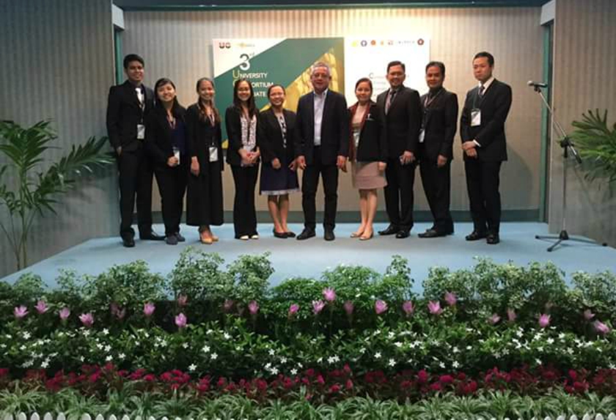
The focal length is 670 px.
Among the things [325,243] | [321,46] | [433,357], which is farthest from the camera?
[321,46]

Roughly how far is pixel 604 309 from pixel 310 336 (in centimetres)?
156

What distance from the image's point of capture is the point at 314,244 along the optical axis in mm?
6070

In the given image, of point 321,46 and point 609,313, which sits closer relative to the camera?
point 609,313

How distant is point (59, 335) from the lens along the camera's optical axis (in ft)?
11.0

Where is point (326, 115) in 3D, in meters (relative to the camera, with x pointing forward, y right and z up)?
(6.14, 0.17, 0.87)

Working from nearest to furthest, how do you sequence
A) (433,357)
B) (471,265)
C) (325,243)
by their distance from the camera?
(433,357), (471,265), (325,243)

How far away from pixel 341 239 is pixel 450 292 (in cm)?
289

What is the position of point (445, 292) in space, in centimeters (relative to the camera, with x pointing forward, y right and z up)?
(362, 75, -45)

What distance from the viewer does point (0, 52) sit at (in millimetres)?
6590

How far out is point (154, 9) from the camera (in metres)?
7.74

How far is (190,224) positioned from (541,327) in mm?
3683

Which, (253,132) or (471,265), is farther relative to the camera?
(253,132)

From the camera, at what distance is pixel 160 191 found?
641cm

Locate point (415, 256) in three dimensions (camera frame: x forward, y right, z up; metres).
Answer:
(5.46, 0.89, -0.38)

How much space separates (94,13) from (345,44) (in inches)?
109

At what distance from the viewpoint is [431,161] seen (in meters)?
6.32

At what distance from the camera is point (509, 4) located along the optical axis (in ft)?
25.1

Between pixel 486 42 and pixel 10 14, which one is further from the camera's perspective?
pixel 486 42

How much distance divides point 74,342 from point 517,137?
237 inches

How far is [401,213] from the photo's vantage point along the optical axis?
6480 millimetres

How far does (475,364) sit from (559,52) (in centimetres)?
422

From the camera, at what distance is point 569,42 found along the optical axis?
21.2ft
